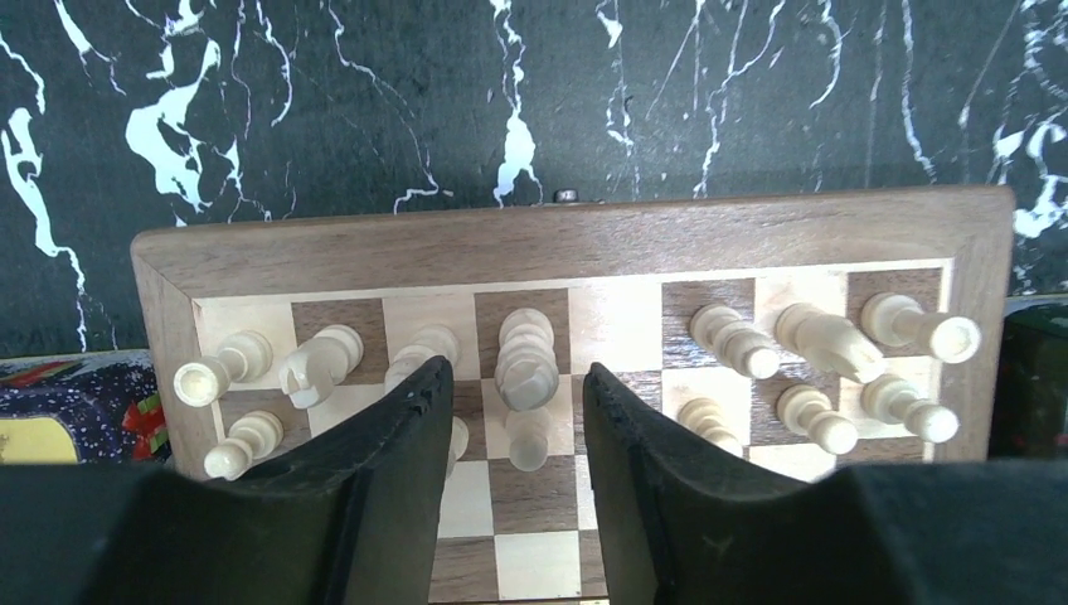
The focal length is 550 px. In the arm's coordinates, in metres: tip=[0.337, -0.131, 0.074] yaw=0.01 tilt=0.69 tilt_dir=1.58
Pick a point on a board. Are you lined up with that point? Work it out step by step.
Board: pixel (617, 267)
Where the gripper would land if lowered straight down: (515, 372)
Error right in the image ≈ 0.032 m
Error up in the image ≈ 0.025 m
Image right, in the arm's axes = (cos(yaw), sin(yaw)) = (cos(0.01), sin(0.01)) = (1.000, 0.010)
Image up, in the arm's axes = (-sin(yaw), cos(yaw)) = (-0.010, 1.000)
Move = error right × image right + error up × image up = 0.032 × (1.000, 0.010) + 0.025 × (-0.010, 1.000) = (0.032, 0.025) m
New position = tip + move = (0.337, -0.131) + (0.032, 0.025) = (0.369, -0.106) m
Length of the move = √(0.032² + 0.025²) = 0.041 m
Lined up (within 0.02 m)? 0.041 ≥ 0.02, so no
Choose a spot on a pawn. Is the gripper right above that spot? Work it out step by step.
Pawn: pixel (810, 419)
Where the gripper would land if lowered straight down: (515, 372)
Error right in the image ≈ 0.094 m
Error up in the image ≈ -0.022 m
Image right, in the arm's axes = (cos(yaw), sin(yaw)) = (cos(0.01), sin(0.01)) = (1.000, 0.010)
Image up, in the arm's axes = (-sin(yaw), cos(yaw)) = (-0.010, 1.000)
Move = error right × image right + error up × image up = 0.094 × (1.000, 0.010) + (-0.022) × (-0.010, 1.000) = (0.094, -0.021) m
New position = tip + move = (0.337, -0.131) + (0.094, -0.021) = (0.431, -0.152) m
Length of the move = √(0.094² + (-0.021)²) = 0.096 m
Lined up (within 0.02 m)? 0.096 ≥ 0.02, so no
